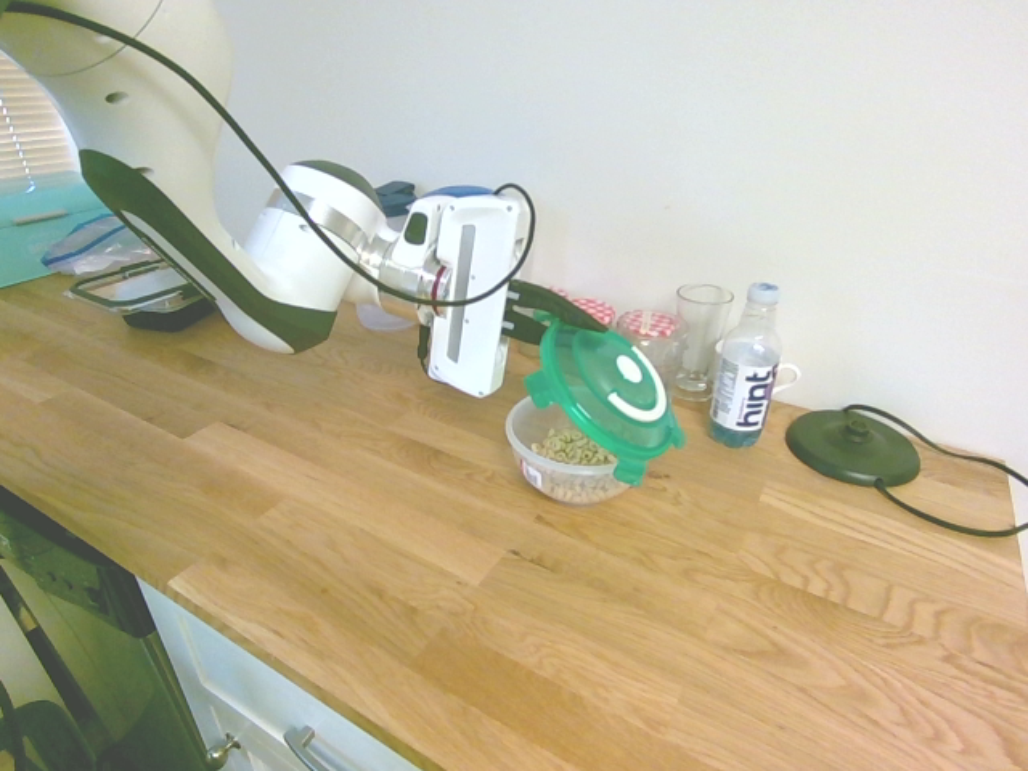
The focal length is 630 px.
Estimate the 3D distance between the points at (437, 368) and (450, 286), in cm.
9.0
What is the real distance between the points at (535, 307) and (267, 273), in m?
0.24
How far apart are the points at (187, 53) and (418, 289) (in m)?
0.28
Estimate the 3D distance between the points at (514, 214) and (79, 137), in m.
0.33
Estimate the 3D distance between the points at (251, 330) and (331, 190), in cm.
14.0
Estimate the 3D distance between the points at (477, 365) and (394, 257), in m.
0.13
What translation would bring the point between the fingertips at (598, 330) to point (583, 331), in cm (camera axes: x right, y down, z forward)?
-1.4, 0.2, -0.1
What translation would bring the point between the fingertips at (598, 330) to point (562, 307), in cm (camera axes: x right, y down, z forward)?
-3.3, -2.0, -0.5
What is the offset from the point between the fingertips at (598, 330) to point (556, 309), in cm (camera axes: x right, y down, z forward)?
-3.9, -1.9, -0.2
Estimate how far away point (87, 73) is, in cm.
33.0
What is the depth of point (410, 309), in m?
0.62
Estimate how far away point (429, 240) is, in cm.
59.2
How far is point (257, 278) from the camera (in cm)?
49.4
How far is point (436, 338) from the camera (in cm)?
64.2
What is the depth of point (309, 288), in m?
0.54
